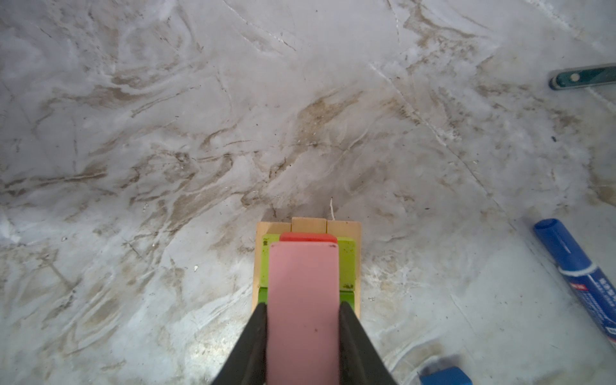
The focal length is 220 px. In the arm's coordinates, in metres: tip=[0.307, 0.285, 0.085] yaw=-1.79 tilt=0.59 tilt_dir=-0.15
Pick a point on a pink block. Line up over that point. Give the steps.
Pink block: pixel (302, 356)
Where the gripper would land: (300, 314)
Gap right in the image ~ 0.001 m
Gap up in the image ~ -0.010 m
Image right, in the arm's axes = (cos(yaw), sin(yaw)) = (cos(-1.79), sin(-1.79)) = (-0.217, -0.976)
Image up, in the arm's axes = (-sin(yaw), cos(yaw)) = (0.976, -0.217)
Move = gap right * image right + gap up * image up = 0.001 * (-0.217, -0.976) + (-0.010) * (0.976, -0.217) = (-0.010, 0.001) m
Target = tip + move = (0.307, 0.285) + (-0.010, 0.001) = (0.297, 0.286) m
Distance to move = sqrt((-0.010)**2 + 0.001**2) = 0.010 m
Already lined up (within 0.02 m)? 0.010 < 0.02, so yes
